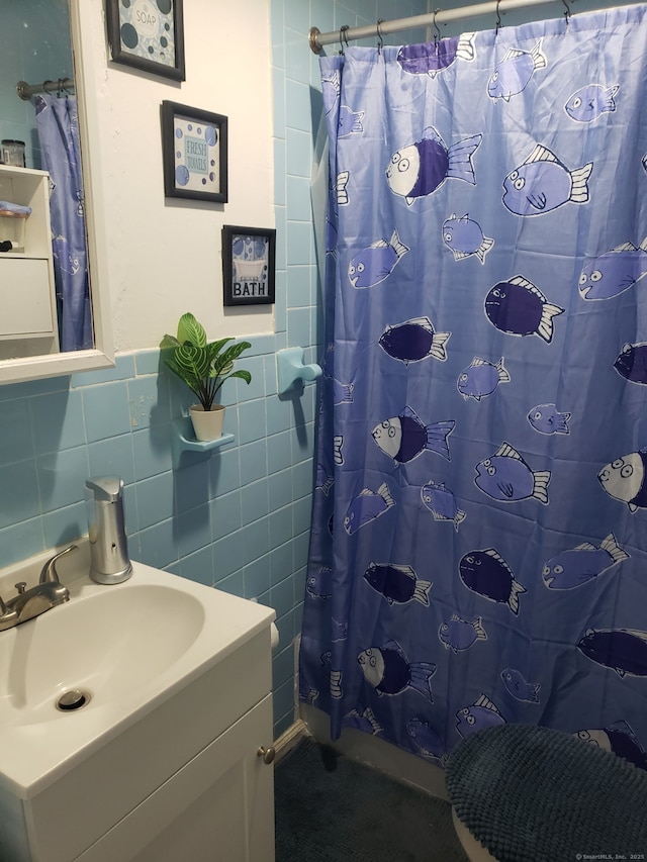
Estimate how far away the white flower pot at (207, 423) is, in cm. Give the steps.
Edges: (200, 405), (200, 442)
Physical size ≈ 8.3 cm
Apparent size = 442 − 405 = 37 px
Focal length ≈ 640 px
Depth = focal length × physical size ÷ apparent size = 640 × 8.3 ÷ 37 = 143.6 cm
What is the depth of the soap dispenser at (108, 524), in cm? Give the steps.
Edges: (106, 477), (111, 585)
Physical size ≈ 21.1 cm
Apparent size = √((111 − 106)² + (585 − 477)²) = 108 px
Depth = focal length × physical size ÷ apparent size = 640 × 21.1 ÷ 108 = 125.0 cm
